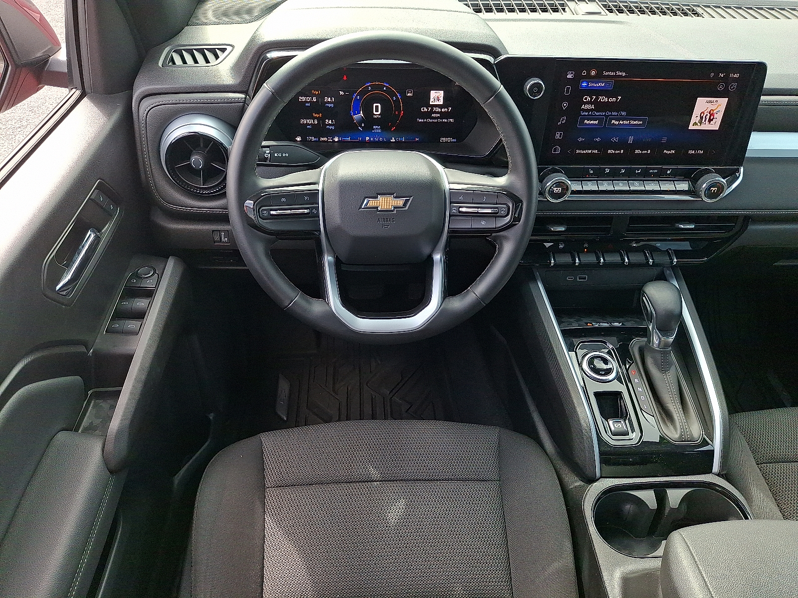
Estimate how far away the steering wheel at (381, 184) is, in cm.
70.3
